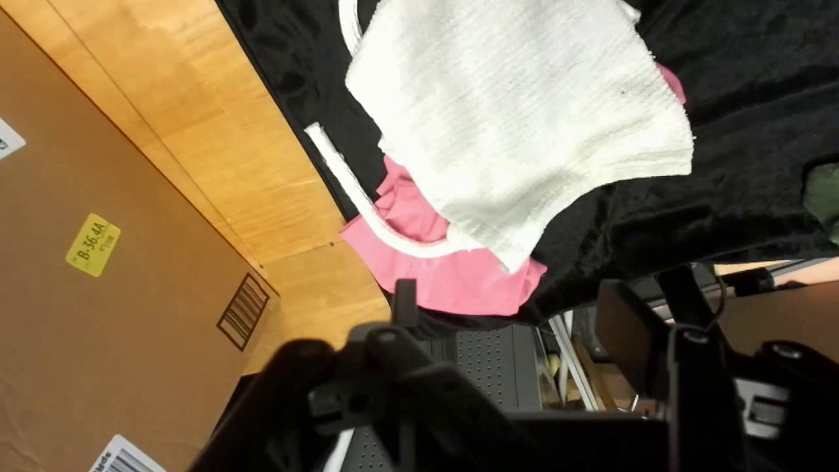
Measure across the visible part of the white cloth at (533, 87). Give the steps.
Physical span ≈ 17.1 cm
Opposite edges: (402, 164), (633, 29)
Span in the image = √((633 − 402)² + (164 − 29)²) = 268 px
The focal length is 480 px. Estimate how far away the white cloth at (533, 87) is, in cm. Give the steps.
Distance = focal length × physical span ÷ span in the image = 480 × 17.1 ÷ 268 = 30.6 cm
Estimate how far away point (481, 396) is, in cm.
9.3
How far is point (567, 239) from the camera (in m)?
0.44
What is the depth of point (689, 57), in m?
0.34
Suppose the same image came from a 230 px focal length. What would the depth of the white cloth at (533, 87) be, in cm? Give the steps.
Distance = focal length × physical span ÷ span in the image = 230 × 17.1 ÷ 268 = 14.7 cm
